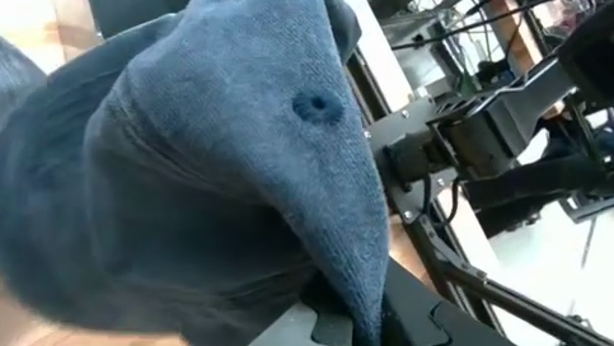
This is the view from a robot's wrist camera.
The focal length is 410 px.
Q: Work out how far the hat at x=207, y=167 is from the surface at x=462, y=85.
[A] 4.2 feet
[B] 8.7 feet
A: B
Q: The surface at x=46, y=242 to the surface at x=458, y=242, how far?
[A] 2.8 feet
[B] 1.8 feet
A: B
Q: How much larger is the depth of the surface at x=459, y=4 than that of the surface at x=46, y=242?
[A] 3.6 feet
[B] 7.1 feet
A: B
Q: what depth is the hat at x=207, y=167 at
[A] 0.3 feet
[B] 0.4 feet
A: A
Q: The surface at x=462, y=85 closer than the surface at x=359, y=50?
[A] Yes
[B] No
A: B
